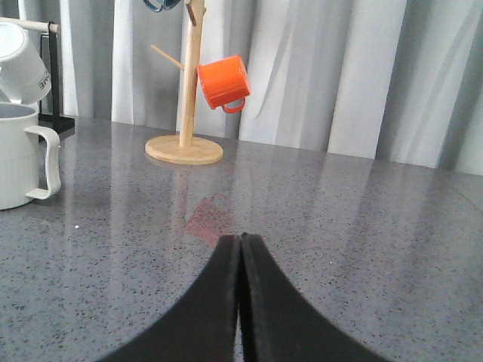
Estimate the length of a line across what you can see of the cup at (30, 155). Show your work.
True size ≈ 10.1 cm
Endpoints: (30, 107), (30, 200)
Apparent size = 200 - 107 = 93 px
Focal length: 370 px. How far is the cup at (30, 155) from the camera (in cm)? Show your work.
Distance from the camera = focal length · true size / apparent size = 370 · 10.1 / 93 = 40.2 cm
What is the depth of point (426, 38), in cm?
67.4
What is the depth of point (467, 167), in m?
0.760
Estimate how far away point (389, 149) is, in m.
0.760
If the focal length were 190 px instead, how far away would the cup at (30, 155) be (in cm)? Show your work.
Distance from the camera = focal length · true size / apparent size = 190 · 10.1 / 93 = 20.6 cm
